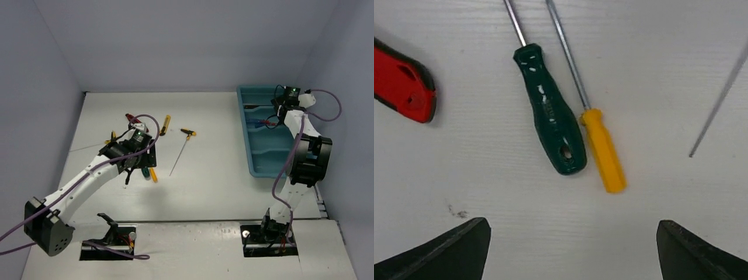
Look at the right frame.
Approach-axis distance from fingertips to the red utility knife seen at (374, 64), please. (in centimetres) 13.3 cm
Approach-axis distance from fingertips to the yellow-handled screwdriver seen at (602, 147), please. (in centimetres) 10.9 cm
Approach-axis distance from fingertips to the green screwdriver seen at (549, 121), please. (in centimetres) 11.2 cm
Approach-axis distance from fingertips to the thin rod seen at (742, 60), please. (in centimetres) 16.4 cm
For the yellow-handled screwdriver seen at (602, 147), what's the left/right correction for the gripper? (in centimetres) 1.8 cm to the right
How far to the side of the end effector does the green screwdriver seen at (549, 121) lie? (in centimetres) 2.1 cm to the left
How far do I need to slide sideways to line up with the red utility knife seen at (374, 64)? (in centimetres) 14.2 cm to the left
